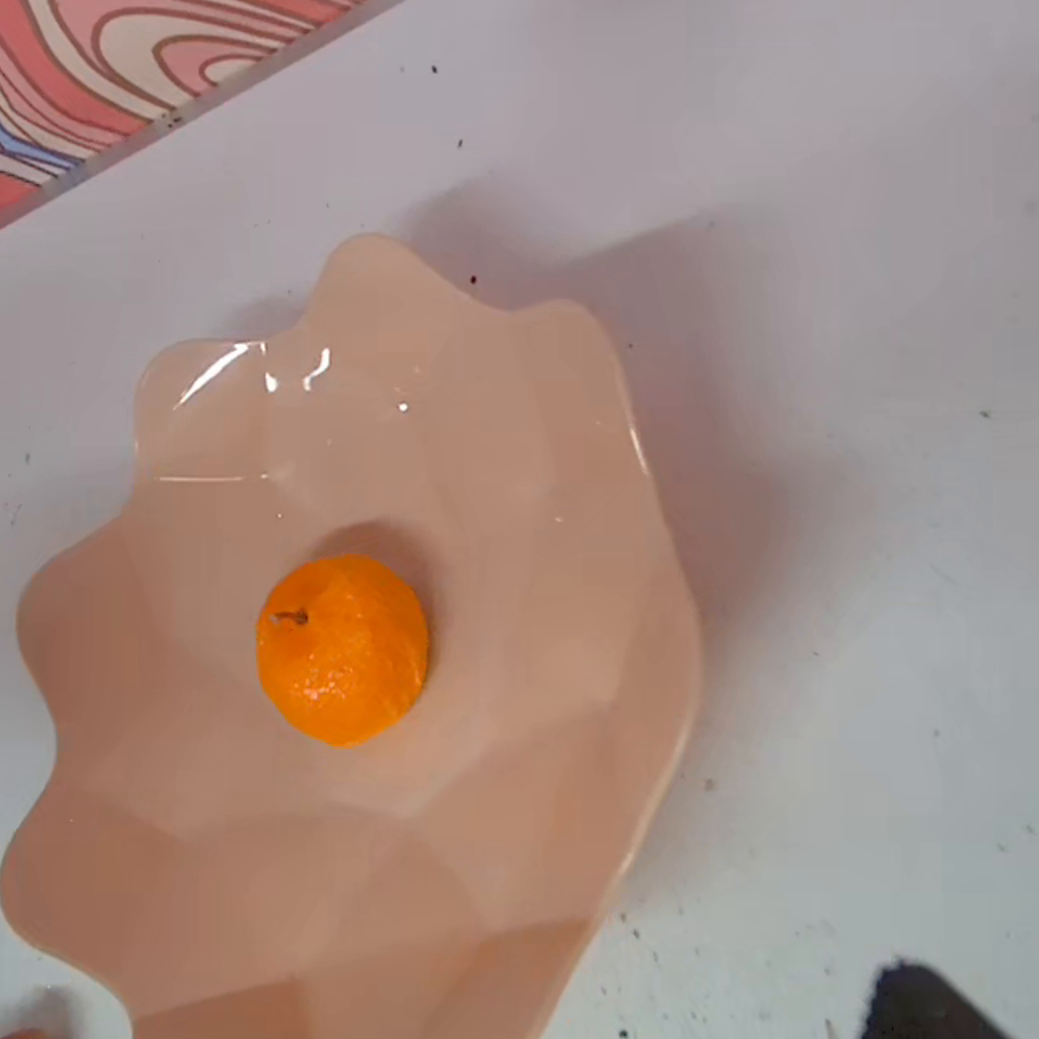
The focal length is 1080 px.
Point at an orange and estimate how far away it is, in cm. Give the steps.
Position in the image: (338, 623)
Endpoints: (278, 583), (406, 711)
Apparent size = √((406 − 278)² + (711 − 583)²) = 181 px
Physical size ≈ 5.7 cm
Distance from the camera = focal length × physical size / apparent size = 1080 × 5.7 / 181 = 34.0 cm
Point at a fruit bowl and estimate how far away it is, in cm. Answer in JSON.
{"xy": [327, 916], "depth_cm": 33.9}
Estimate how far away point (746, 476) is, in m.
0.33
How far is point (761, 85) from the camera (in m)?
0.38
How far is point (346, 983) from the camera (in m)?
0.31
